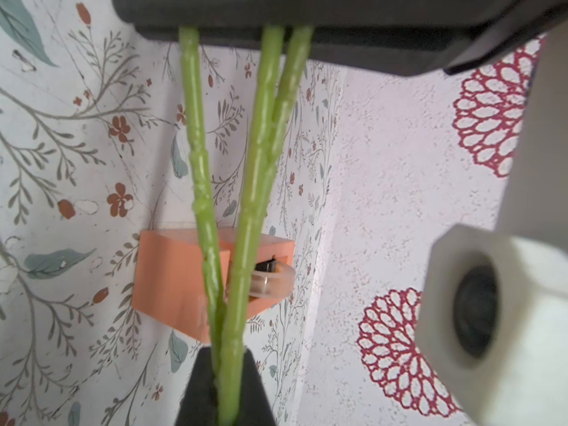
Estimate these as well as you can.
### Give me the depth of the block near 172,282. (Unit: cm) Number only.
15.3

### Is it the case that point 266,72 is closer to the camera than point 303,211? True or false?
True

### Is point 225,345 more distant from the camera than 4cm? True or false?
True

### What distance separates point 12,357 from the camera (cm)? Number only.
10.9

### delta depth point 99,55 vs point 242,259 (cm)? Number only.
3.7

### What's the 3D distance point 414,260 to the block near 172,282 (cm)? Number only.
46.7

### Depth estimate for point 414,260, please. (Unit: cm) Number only.
53.7

